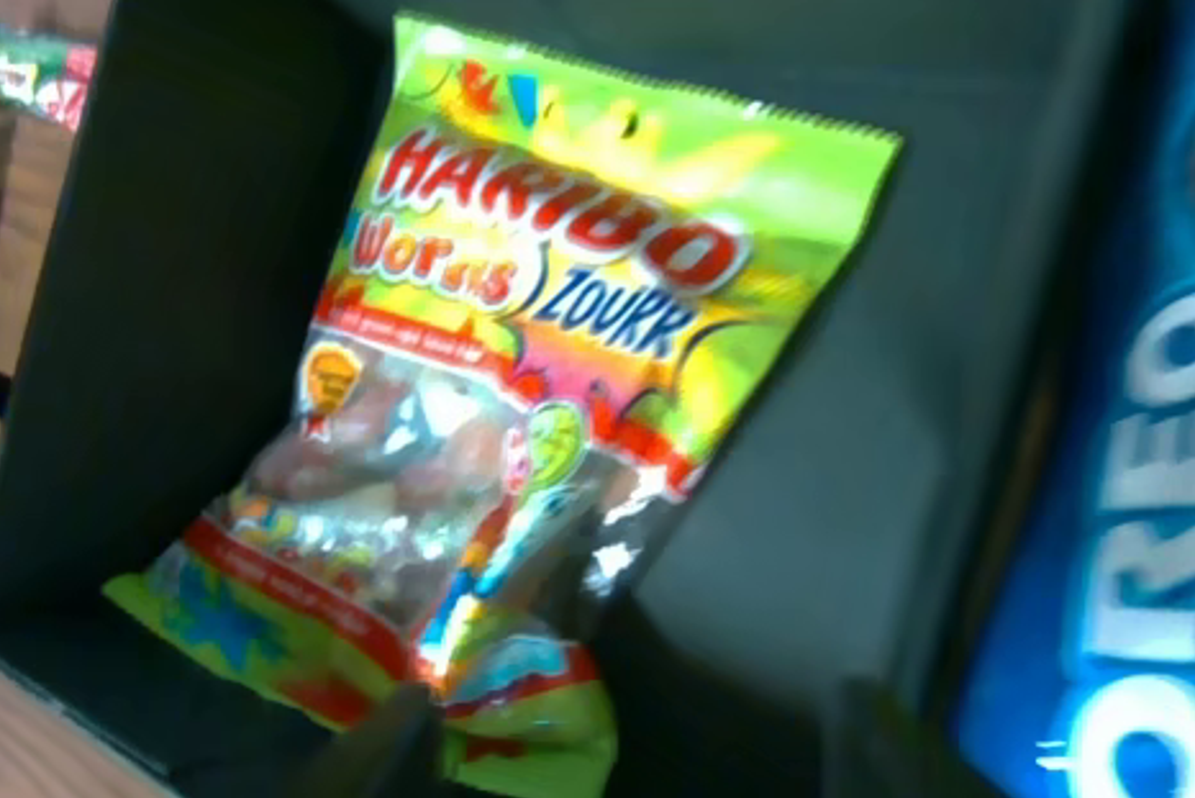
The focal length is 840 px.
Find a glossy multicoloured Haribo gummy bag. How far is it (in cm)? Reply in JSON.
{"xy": [606, 224], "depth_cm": 19.4}
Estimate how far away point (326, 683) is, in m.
0.20
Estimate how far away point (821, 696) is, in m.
0.18
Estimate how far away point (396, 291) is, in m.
0.22
